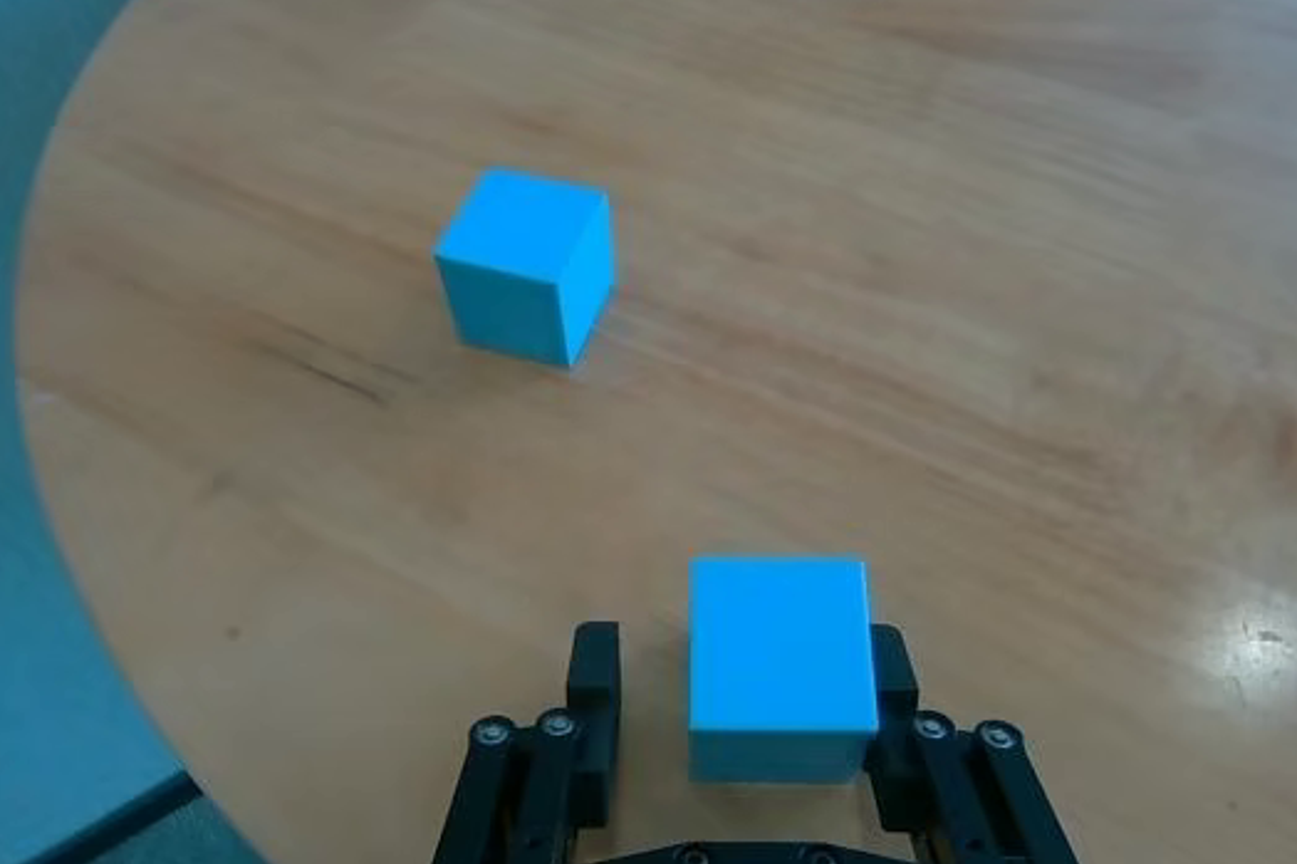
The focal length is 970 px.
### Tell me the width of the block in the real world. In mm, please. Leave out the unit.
29

